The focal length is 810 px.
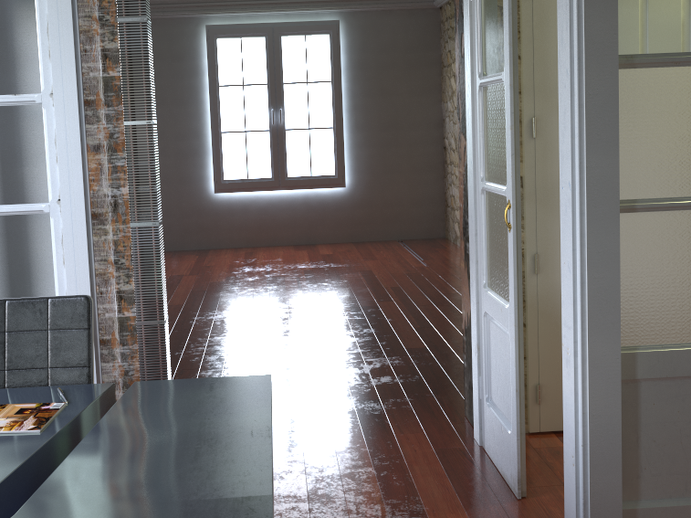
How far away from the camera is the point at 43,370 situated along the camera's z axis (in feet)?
8.64

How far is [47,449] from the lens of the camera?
2103mm

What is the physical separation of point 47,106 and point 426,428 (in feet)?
7.37

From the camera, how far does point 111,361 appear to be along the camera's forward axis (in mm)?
3251

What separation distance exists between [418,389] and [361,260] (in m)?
4.18

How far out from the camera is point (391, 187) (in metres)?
9.88

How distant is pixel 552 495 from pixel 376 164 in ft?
22.7

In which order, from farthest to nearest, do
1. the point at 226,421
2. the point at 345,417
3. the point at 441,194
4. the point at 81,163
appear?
the point at 441,194 > the point at 345,417 > the point at 81,163 > the point at 226,421

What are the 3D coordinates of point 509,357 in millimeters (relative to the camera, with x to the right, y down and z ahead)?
(633, 378, 3203)

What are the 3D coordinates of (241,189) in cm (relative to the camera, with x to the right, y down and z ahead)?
(-125, -83, 959)

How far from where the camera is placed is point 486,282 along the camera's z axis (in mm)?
3481

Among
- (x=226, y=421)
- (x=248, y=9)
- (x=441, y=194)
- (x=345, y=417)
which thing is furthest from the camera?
(x=441, y=194)

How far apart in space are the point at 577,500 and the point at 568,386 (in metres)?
0.34

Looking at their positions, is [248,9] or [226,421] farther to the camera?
[248,9]

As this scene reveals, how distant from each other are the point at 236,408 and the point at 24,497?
60cm

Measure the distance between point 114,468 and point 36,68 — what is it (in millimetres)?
2110

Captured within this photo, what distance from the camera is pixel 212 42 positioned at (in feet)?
30.4

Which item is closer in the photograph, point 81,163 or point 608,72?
point 608,72

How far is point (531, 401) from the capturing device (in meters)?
3.78

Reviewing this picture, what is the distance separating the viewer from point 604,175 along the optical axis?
7.70ft

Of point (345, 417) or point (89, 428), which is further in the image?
point (345, 417)

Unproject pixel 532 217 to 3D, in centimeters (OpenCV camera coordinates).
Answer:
(83, -19, 364)

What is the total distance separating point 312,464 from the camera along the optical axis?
3540mm
